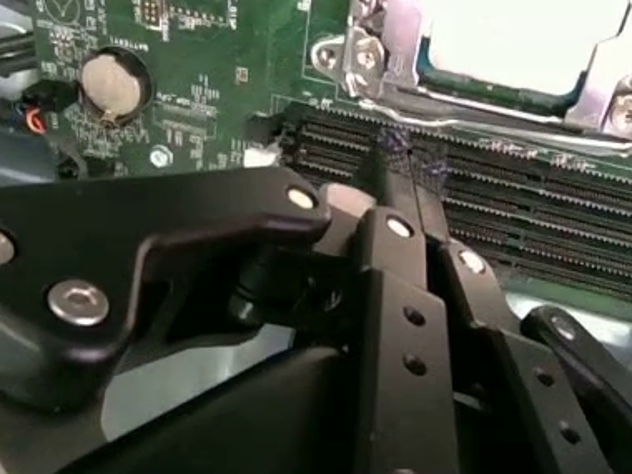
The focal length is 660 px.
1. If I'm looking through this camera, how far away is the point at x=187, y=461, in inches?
Roughly 2.6in
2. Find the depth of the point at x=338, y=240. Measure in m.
Roughly 0.115m
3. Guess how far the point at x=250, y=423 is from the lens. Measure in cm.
Roughly 7.3cm
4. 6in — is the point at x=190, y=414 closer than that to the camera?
Yes
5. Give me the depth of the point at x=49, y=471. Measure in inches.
Roughly 2.6in
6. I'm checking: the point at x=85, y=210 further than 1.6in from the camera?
Yes
